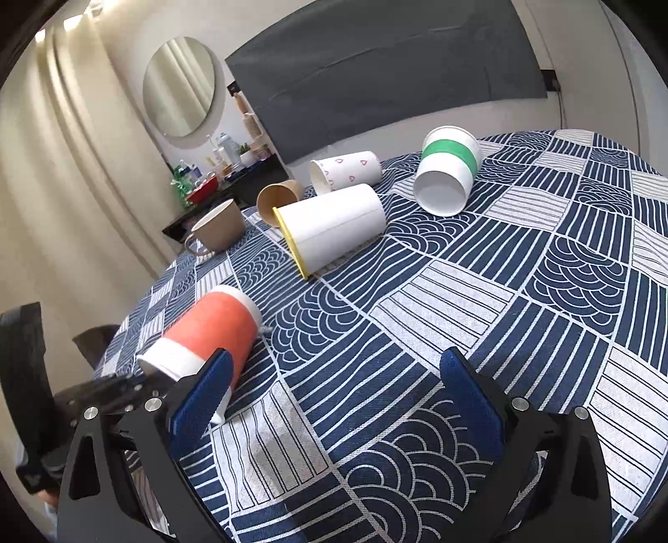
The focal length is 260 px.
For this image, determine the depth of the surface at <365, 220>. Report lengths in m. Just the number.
0.225
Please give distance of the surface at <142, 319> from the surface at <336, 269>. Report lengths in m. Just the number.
0.431
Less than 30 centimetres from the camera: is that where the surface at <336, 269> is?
Yes.
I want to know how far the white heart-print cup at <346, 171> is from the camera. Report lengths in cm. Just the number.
32.9
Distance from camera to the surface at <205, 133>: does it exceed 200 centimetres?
No.
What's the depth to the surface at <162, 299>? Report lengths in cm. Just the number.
43.2
